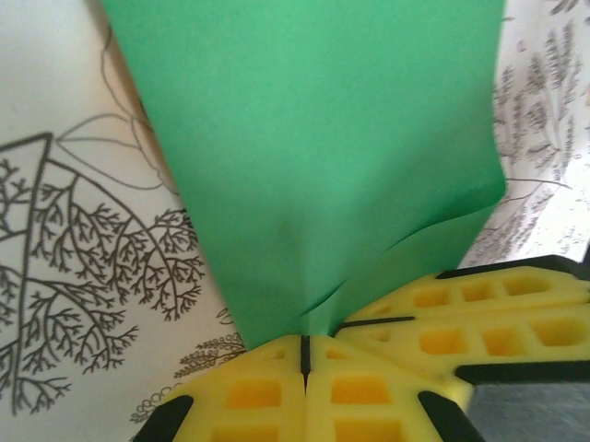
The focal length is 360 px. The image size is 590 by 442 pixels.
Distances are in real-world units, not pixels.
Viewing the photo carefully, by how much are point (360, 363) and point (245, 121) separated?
0.174ft

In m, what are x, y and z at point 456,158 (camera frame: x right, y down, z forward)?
(0.047, -0.018, 0.105)

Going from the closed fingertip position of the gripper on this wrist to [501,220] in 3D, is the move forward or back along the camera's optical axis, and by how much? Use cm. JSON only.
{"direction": "forward", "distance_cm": 4.5}

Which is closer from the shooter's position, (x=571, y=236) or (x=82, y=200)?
(x=82, y=200)

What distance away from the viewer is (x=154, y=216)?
6.2 centimetres

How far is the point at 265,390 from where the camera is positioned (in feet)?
0.23

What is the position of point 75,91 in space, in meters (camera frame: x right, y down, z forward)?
(-0.031, -0.018, 0.050)

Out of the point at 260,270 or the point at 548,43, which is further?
the point at 548,43

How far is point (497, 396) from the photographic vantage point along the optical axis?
0.07m

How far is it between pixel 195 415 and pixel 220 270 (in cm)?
2.7

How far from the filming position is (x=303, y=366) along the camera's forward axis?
0.243 feet

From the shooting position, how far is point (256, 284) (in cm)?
7.9

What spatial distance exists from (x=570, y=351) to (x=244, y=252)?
0.220ft

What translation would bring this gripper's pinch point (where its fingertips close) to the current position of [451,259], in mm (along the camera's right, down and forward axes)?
(49, -22, 25)

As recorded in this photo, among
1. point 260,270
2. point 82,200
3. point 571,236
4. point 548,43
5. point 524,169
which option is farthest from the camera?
point 571,236

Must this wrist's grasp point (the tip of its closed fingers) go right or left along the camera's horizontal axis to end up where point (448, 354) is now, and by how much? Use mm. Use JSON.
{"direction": "right", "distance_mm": 31}

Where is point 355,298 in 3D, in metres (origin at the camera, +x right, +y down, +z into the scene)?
(0.016, 0.022, 0.102)

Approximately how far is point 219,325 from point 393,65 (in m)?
0.07

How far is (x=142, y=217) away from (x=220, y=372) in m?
0.03

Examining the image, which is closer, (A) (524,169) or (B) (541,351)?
(B) (541,351)

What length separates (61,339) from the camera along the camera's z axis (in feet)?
0.20

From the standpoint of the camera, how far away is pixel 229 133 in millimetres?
64

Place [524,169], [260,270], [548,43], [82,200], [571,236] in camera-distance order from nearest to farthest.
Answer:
[82,200] < [260,270] < [548,43] < [524,169] < [571,236]

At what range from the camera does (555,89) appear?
12.7 centimetres

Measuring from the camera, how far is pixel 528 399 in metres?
0.07

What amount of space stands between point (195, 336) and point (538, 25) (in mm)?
130

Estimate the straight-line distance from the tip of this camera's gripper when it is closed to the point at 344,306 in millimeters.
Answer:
16
